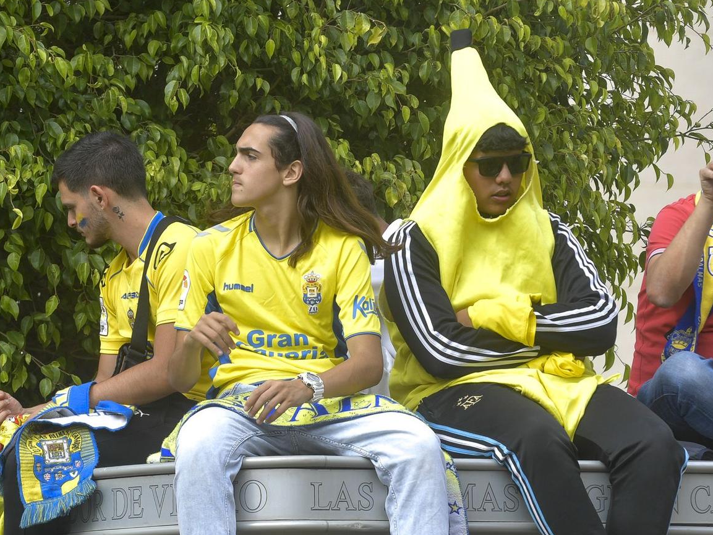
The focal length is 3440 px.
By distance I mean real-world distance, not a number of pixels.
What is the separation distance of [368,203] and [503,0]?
4.87 meters

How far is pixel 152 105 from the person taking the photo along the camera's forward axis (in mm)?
18245

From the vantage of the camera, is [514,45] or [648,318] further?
[514,45]

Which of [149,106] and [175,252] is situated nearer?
[175,252]

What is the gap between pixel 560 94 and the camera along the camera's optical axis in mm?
20069

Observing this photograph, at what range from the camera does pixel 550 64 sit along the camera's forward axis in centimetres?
1871

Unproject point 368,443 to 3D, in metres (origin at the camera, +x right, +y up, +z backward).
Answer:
(0.04, -0.51, -9.97)

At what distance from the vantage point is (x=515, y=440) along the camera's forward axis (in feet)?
33.1

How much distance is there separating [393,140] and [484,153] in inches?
303

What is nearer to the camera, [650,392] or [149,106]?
[650,392]

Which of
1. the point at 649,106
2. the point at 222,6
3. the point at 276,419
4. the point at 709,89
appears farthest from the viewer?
the point at 709,89

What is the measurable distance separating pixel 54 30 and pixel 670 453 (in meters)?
7.57

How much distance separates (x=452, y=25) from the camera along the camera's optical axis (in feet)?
56.7

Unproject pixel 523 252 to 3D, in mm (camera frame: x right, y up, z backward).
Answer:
(539, 48, -11138)

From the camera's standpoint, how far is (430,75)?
17.6m

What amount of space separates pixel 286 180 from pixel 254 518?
4.56ft

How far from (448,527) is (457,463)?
1.17 feet

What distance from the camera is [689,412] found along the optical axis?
11063 mm

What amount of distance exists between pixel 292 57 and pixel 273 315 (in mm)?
6373

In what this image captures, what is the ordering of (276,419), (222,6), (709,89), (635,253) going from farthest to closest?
(709,89), (635,253), (222,6), (276,419)

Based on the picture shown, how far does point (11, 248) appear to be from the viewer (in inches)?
635

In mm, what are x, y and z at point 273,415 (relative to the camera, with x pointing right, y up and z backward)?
(-236, -422, -9821)

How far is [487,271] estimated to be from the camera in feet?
36.2
